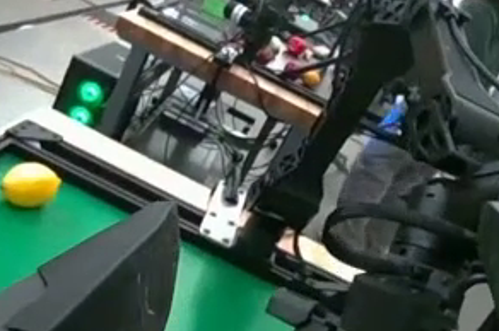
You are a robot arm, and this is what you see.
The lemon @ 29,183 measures 63 millimeters across.
